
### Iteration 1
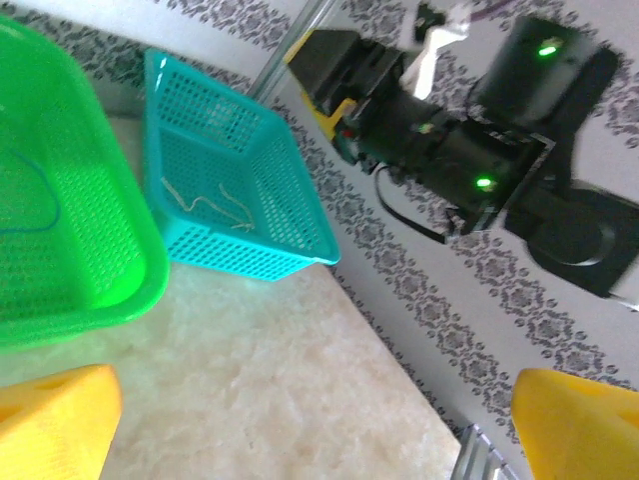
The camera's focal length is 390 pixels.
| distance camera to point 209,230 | 0.400 metres |
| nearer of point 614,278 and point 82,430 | point 82,430 |

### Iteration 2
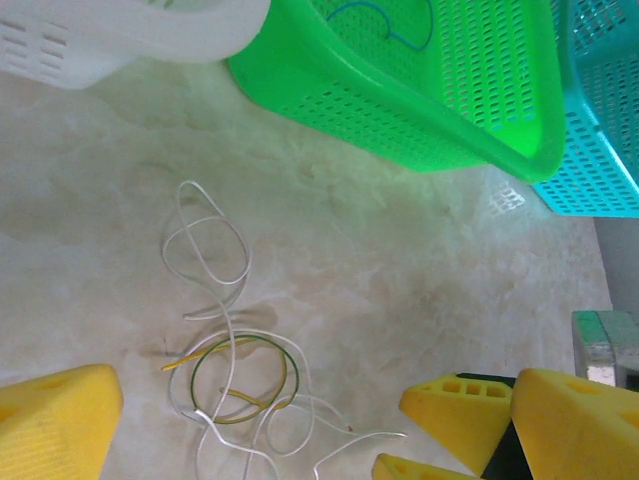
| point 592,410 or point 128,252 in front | point 592,410 |
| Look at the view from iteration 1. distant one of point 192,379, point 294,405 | point 294,405 |
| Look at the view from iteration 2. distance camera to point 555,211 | 0.481 metres |
